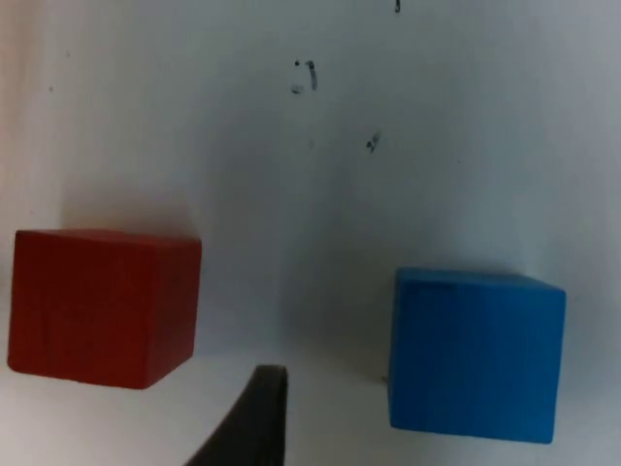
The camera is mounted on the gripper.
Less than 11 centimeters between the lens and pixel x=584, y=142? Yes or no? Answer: No
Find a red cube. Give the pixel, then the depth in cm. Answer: x=102, y=306, 19.5 centimeters
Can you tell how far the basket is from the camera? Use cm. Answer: Basket not found
